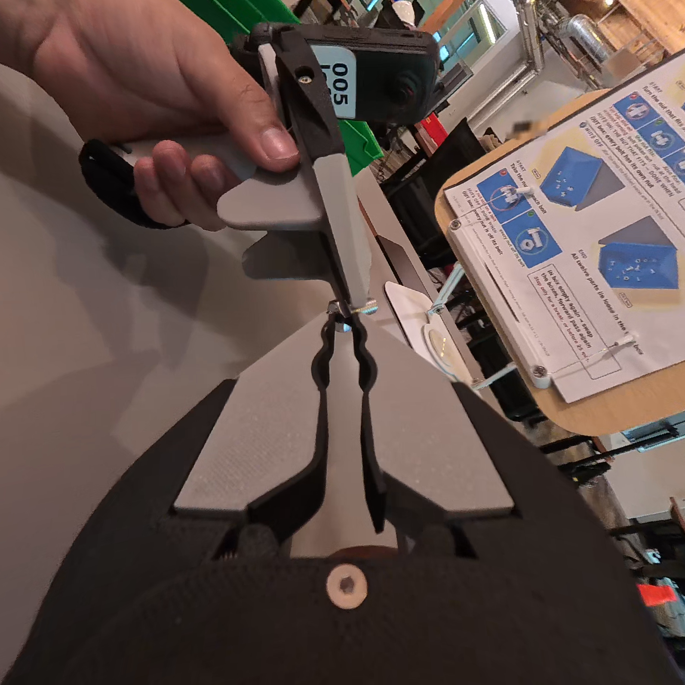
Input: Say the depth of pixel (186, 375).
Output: about 8.0 inches
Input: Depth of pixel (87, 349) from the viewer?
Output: about 6.7 inches
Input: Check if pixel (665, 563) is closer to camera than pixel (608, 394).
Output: no
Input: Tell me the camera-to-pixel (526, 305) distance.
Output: about 14.6 inches
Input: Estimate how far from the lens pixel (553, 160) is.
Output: about 15.5 inches
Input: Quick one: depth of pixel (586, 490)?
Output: about 163.6 inches
